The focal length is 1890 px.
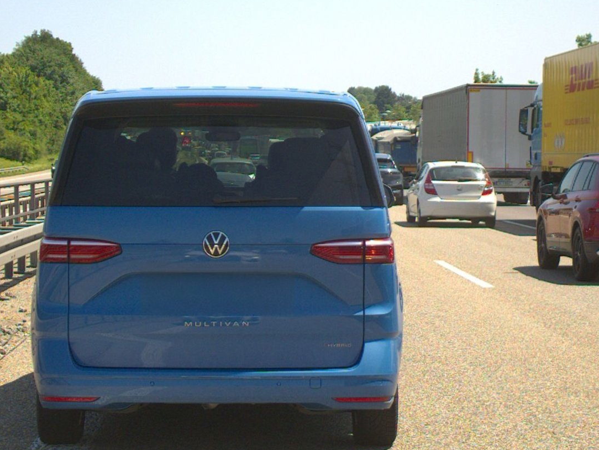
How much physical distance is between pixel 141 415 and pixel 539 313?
32.0ft

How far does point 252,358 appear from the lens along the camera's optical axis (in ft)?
30.1

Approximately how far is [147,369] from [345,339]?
97 centimetres

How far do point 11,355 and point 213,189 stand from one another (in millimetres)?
5189

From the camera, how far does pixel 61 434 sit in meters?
9.51

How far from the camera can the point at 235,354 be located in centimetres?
921

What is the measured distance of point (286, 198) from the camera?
9240 mm

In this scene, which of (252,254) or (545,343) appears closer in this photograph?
(252,254)

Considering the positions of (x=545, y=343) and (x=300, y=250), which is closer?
(x=300, y=250)

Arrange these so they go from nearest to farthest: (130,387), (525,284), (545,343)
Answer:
1. (130,387)
2. (545,343)
3. (525,284)

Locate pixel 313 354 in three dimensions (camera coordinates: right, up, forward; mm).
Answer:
(68, -623, 9214)

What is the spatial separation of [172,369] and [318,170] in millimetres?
1190

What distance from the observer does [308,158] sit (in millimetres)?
9359

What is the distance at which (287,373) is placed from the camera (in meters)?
9.17

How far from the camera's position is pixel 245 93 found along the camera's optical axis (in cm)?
965

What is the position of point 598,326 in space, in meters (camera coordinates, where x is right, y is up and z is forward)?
(2.75, -0.92, 17.47)

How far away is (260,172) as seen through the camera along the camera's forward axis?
364 inches

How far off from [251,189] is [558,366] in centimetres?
532

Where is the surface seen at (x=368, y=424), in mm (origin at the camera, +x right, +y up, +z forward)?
(342, -976, 9368)

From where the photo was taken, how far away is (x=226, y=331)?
30.1ft

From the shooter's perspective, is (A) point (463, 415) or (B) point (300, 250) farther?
(A) point (463, 415)

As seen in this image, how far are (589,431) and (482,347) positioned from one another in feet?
14.9

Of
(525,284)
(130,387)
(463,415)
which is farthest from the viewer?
(525,284)
